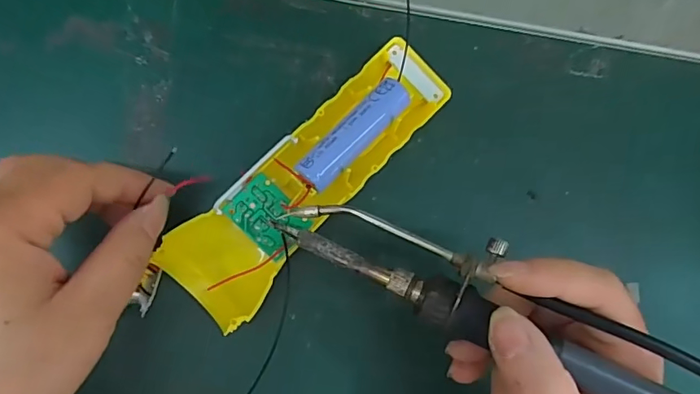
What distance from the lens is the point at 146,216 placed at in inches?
7.54

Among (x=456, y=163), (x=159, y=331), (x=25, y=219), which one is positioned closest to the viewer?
(x=25, y=219)

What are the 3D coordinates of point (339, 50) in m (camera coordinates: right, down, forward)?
(-0.006, -0.078, 0.268)

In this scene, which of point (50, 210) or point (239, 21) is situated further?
point (239, 21)

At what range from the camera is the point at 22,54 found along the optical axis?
0.800 feet

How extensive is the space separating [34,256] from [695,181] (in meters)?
0.34

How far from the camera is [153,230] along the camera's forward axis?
19.5cm

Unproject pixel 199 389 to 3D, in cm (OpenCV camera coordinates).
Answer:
(-7.5, 9.6, 25.0)

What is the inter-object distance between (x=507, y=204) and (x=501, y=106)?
5.5 centimetres

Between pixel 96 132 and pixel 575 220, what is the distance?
0.856 ft

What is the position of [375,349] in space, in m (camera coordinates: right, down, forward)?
(0.013, 0.079, 0.259)

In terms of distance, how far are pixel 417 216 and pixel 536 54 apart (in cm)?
11.7

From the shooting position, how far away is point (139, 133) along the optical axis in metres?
0.25

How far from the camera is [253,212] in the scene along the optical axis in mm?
231

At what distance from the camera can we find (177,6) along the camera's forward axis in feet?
0.84

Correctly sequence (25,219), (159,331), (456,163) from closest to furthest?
(25,219) < (159,331) < (456,163)

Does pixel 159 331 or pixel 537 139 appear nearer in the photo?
pixel 159 331

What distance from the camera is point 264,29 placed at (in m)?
0.26

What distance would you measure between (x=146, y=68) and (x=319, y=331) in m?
0.16

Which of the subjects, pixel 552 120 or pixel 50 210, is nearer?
pixel 50 210

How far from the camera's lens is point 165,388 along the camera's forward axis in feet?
0.81

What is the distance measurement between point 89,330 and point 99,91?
5.27 inches

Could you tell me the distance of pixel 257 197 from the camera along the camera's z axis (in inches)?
9.16
